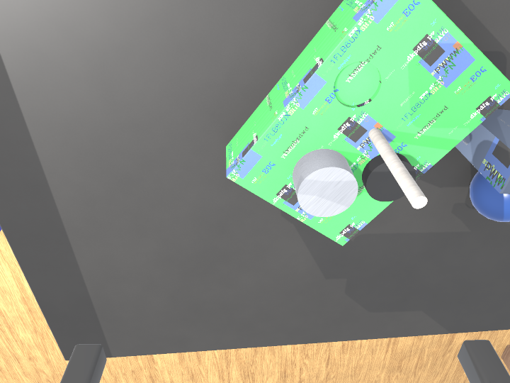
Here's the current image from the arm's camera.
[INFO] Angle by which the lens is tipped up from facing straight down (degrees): 35°
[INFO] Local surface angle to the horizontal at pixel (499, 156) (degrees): 90°
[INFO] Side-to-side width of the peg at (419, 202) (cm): 0.7 cm
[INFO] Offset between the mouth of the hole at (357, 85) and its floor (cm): 0.3 cm
